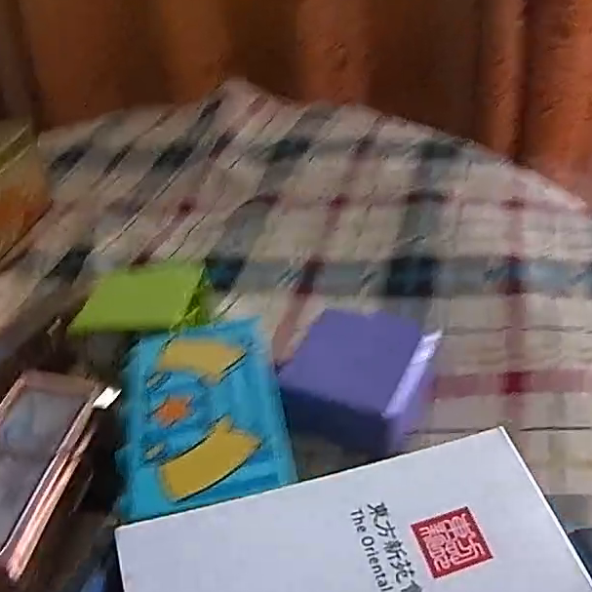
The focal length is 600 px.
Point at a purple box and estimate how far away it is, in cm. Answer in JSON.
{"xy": [356, 378], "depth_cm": 17.1}
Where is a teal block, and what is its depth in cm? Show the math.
Location: (198, 428)
Edges: (123, 433), (280, 398)
Size in pixels = sqrt((280 - 123)**2 + (433 - 398)**2) = 161 px
True size ~ 4.2 cm
Distance from the camera = focal length * true size / size in pixels = 600 * 4.2 / 161 = 15.7 cm
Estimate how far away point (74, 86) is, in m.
0.596
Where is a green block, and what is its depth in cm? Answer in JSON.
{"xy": [140, 296], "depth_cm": 19.0}
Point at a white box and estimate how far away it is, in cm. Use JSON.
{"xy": [356, 584], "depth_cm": 9.3}
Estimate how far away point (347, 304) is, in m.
0.225
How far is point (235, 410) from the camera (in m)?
0.150
